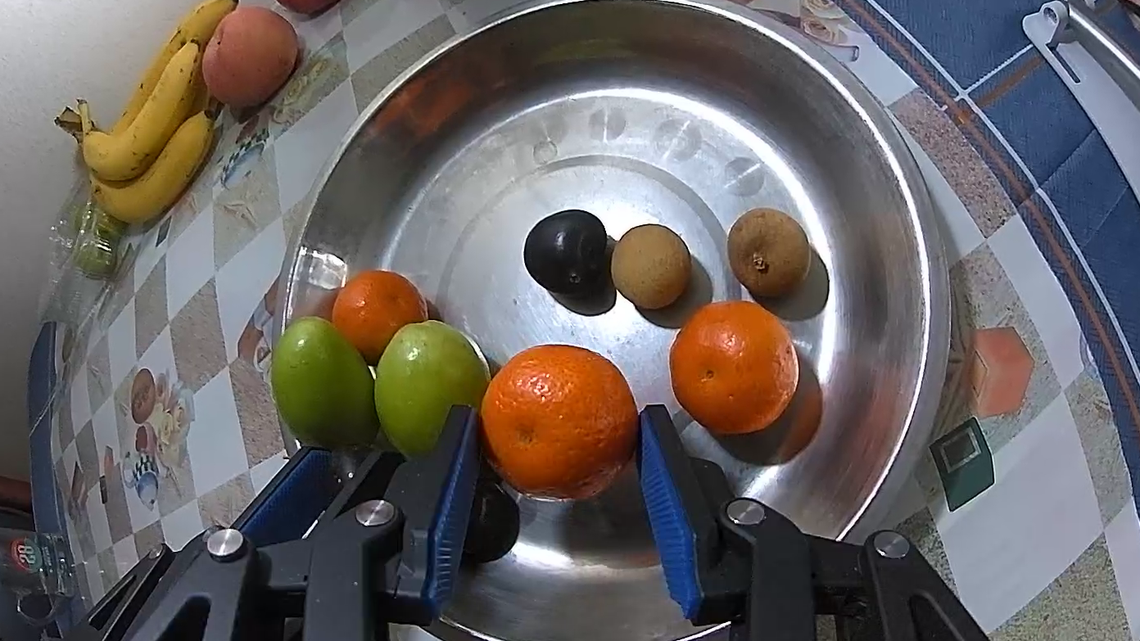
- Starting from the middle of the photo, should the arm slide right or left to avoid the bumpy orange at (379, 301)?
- right
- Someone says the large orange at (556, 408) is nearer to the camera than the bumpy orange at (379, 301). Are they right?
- yes
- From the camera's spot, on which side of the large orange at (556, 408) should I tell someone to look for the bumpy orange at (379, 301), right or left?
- left
